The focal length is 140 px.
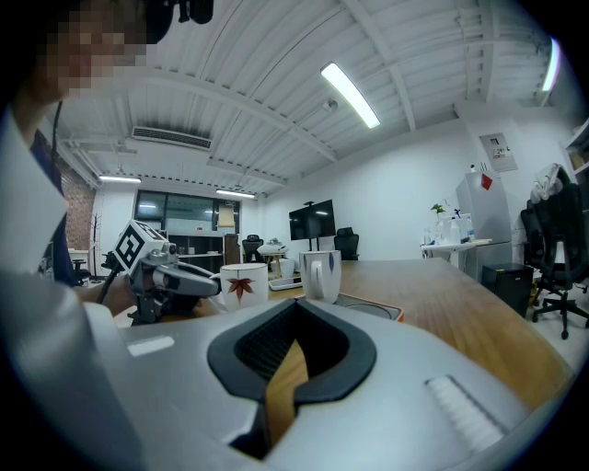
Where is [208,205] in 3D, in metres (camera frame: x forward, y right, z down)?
(4.138, -2.962, -0.872)

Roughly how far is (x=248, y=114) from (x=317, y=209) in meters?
2.233

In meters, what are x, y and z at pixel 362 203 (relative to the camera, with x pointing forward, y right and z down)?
(2.553, 1.276, -0.549)

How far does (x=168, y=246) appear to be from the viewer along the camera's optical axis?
195 millimetres

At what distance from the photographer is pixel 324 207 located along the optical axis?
279.1cm

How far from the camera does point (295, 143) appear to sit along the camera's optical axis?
8.759 feet

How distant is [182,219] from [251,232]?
7.559 ft

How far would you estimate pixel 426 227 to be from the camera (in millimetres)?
1717

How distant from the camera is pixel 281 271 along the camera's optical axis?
3.201 m

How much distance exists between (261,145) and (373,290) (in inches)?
128.47

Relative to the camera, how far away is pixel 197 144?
1.904 m

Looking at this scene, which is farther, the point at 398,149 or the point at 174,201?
the point at 174,201

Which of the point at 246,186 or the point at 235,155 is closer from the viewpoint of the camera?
the point at 235,155

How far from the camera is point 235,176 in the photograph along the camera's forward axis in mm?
3690

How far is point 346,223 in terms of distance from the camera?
2780 millimetres

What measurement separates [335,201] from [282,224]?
1.872 meters

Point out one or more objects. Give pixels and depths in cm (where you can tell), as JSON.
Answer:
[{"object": "maple leaf", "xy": [242, 283], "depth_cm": 18.9}, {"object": "orange-rimmed tray", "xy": [379, 314]}]

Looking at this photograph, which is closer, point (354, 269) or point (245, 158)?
point (354, 269)
